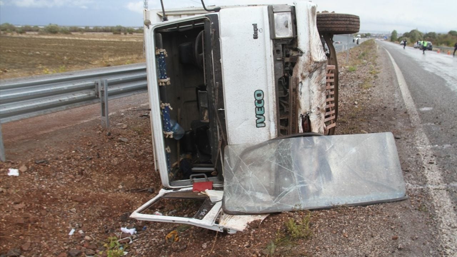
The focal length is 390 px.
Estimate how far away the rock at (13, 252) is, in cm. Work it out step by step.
Edges: (6, 253), (21, 253)
Real size ≈ 13.5 cm
Apparent size = 21 - 6 = 15 px
Depth = focal length * real size / apparent size = 390 * 13.5 / 15 = 351.0 cm
